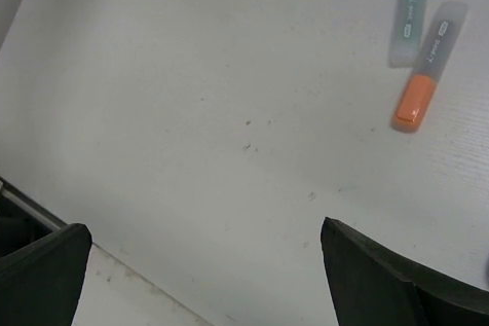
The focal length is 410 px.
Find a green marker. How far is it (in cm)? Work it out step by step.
Position in the image: (407, 33)
Endpoints: (399, 2), (425, 7)
Span in the image = sqrt((425 - 399)^2 + (7 - 2)^2) = 26 px
Physical span ≈ 2.3 cm
Depth = focal length * physical span / span in the image = 410 * 2.3 / 26 = 36.3 cm
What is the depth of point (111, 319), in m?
0.471
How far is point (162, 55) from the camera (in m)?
0.519
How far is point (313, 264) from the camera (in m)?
0.375
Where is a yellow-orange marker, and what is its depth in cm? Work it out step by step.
Position in the image: (450, 15)
Endpoints: (402, 129), (456, 2)
Span in the image = sqrt((456 - 402)^2 + (129 - 2)^2) = 138 px
Physical span ≈ 12.6 cm
Depth = focal length * physical span / span in the image = 410 * 12.6 / 138 = 37.4 cm
